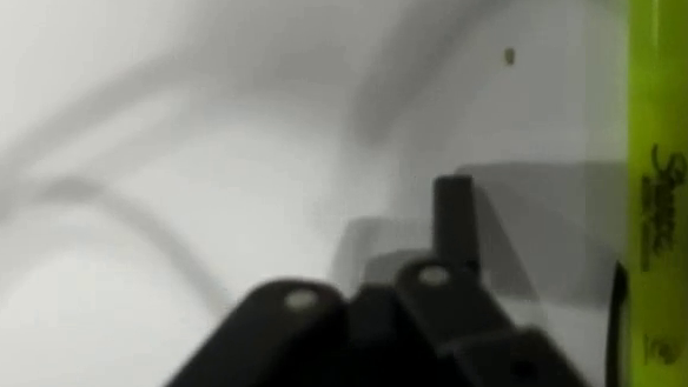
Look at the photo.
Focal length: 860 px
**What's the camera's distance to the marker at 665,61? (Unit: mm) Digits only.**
147

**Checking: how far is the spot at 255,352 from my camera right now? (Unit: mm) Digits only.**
110

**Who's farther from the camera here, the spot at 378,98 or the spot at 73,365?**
spot at 73,365

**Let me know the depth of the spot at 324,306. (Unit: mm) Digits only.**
119

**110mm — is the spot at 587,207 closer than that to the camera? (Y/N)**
N

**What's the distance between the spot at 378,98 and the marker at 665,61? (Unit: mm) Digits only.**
53

